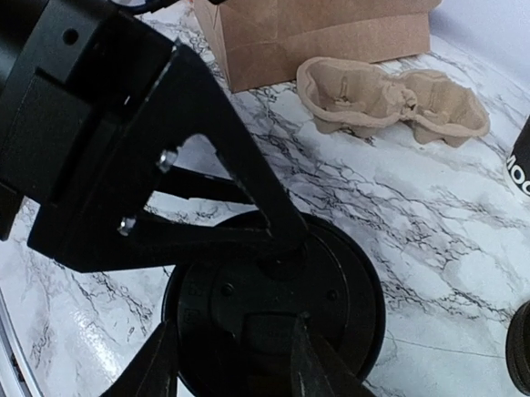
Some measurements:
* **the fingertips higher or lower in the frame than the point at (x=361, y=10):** lower
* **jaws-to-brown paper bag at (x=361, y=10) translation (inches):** right: 6.1 / up: 5.0 / forward: 12.3
